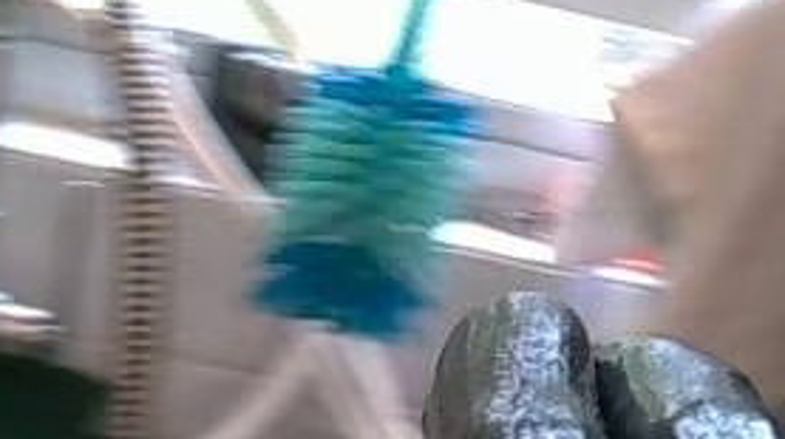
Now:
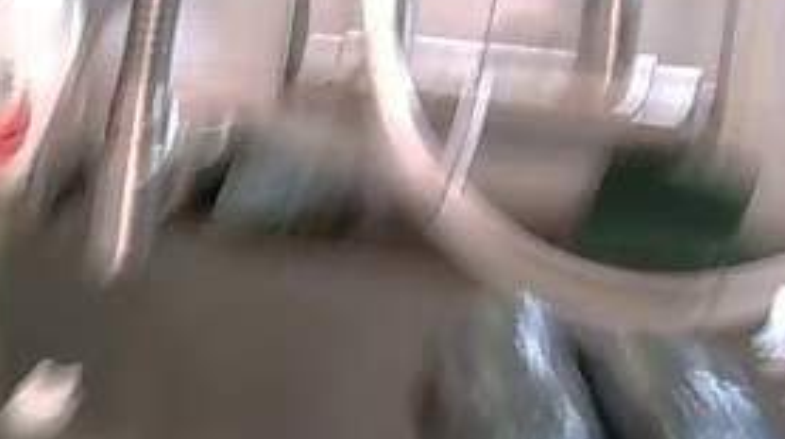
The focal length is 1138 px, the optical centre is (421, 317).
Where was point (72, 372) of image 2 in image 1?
out of view
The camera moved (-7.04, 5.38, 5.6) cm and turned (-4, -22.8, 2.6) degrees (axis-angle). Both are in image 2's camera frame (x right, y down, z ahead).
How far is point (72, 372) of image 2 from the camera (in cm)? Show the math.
Same point in image 1: out of view, so can't triangulate
Depth by eye ≈ 58.2 cm
